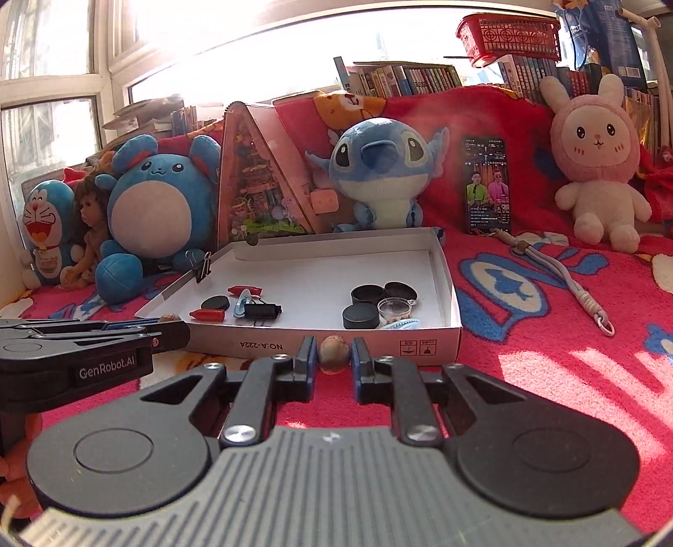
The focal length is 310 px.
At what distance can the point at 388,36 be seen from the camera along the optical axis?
58.4 centimetres

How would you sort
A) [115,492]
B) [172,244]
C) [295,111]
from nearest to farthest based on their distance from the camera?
[115,492]
[172,244]
[295,111]

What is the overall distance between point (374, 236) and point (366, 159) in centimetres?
10.2

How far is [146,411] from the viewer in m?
0.058

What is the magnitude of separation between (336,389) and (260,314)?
11.9 cm

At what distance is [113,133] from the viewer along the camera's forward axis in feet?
2.463

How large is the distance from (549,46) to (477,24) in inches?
5.99

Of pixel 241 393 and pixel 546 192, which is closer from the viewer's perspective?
pixel 241 393

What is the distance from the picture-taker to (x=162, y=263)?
19.00 inches

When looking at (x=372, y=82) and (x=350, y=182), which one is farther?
(x=372, y=82)

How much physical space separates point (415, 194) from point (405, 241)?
6.9cm

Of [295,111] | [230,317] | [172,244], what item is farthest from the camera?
[295,111]

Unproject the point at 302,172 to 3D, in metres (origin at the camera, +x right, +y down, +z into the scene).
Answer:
(-0.047, -0.148, 0.473)

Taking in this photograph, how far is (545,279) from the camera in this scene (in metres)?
0.289

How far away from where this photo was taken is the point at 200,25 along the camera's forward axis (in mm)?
611

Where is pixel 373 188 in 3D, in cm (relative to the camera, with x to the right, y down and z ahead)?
(5.3, -10.3, 39.9)

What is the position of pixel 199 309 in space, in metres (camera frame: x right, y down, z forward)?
(-0.143, 0.045, 0.316)

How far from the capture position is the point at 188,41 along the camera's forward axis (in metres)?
0.633

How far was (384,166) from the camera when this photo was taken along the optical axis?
380mm

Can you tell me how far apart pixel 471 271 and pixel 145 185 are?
0.475 metres

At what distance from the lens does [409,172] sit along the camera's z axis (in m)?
0.387

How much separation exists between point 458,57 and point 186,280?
2.065 ft

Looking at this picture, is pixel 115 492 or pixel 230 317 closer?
pixel 115 492
